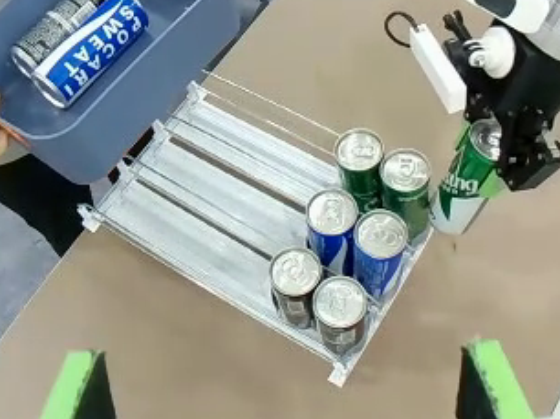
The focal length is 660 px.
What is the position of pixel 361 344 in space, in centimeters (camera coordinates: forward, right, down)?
(70.4, 8.8, 14.8)

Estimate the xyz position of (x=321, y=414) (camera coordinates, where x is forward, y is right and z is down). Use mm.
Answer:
(693, 44, 223)

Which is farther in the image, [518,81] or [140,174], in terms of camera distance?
[140,174]

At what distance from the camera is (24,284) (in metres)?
1.770

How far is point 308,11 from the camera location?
0.950 meters

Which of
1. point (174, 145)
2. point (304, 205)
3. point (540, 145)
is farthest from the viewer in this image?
point (174, 145)

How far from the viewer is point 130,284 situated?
2.551ft

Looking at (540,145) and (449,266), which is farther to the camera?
(449,266)

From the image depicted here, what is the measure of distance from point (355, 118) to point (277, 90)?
116 mm

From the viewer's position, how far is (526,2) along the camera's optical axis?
439 mm

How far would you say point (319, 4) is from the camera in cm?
95.2

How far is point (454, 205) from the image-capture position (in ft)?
2.080

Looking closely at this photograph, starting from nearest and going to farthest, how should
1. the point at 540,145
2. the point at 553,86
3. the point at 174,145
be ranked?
the point at 553,86, the point at 540,145, the point at 174,145

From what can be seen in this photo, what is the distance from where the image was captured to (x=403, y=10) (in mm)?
935

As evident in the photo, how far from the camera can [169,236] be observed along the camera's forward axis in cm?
79.6

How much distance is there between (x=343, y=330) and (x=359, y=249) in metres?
0.079

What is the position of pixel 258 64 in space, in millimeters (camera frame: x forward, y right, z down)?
(910, -30, -203)

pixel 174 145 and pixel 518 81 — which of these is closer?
pixel 518 81

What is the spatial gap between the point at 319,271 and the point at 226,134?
0.957 feet

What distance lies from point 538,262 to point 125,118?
19.68 inches

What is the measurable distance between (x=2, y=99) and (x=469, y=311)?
1.879 ft

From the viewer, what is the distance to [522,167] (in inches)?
21.09

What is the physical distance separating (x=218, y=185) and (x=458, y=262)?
30.8 centimetres
